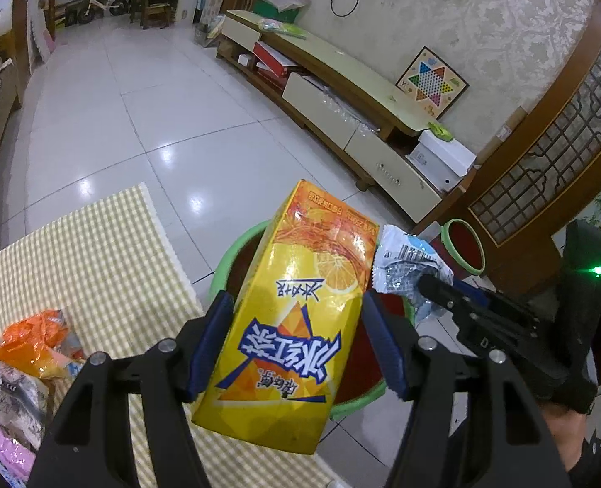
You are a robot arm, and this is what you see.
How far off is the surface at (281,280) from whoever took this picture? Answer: 11.1 cm.
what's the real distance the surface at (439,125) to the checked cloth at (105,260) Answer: 130.1 cm.
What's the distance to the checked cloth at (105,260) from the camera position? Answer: 22.8 cm.
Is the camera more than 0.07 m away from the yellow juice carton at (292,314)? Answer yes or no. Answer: Yes.
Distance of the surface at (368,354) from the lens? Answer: 33.3 cm.
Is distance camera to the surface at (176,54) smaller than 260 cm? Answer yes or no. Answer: Yes.
